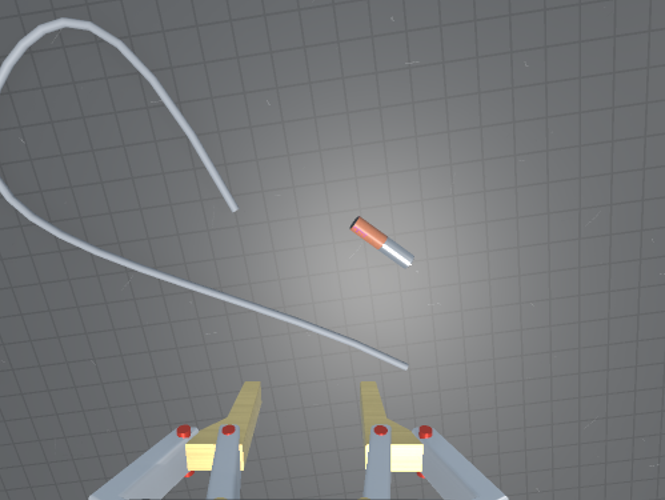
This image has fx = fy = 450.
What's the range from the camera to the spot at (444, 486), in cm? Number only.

13.8

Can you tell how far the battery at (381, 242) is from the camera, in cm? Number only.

27.7

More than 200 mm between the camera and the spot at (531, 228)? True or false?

true

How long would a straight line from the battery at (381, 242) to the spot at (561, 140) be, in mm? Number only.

124

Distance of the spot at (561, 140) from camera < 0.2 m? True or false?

false

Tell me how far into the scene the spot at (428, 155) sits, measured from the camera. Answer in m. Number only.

0.273

